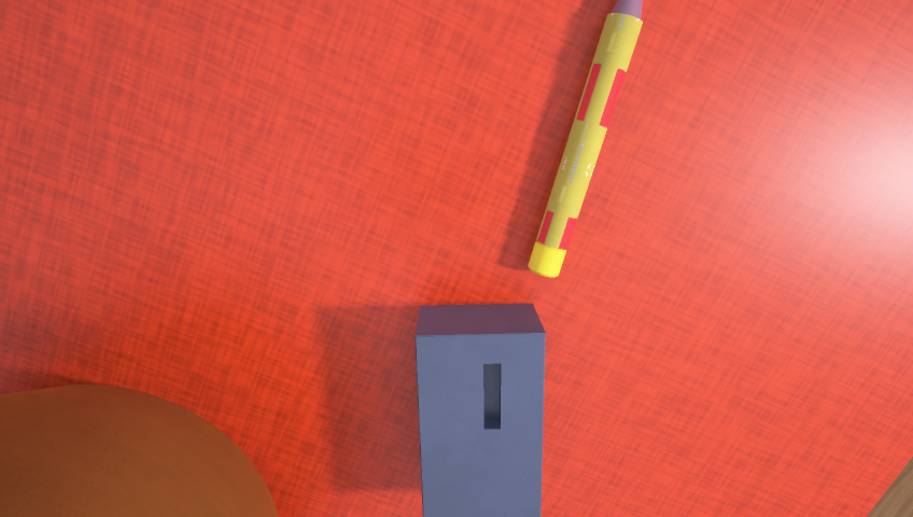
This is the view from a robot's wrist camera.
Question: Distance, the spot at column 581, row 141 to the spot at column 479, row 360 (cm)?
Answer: approximately 9.6 centimeters

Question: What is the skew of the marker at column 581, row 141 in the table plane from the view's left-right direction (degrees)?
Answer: approximately 75°

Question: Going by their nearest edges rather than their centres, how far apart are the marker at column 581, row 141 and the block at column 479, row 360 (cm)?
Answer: approximately 1.7 centimeters

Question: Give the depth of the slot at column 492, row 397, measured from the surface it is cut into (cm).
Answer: approximately 0.7 centimeters

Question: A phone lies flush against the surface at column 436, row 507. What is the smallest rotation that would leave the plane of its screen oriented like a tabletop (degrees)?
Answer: approximately 0°

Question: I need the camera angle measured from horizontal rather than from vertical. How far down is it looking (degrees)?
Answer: approximately 75°

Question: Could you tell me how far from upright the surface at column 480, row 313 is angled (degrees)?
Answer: approximately 0°

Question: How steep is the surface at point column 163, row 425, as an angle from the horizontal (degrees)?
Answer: approximately 70°

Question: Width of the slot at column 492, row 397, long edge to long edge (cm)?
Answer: approximately 0.7 centimeters

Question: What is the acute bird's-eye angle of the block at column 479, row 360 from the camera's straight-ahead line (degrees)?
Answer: approximately 0°

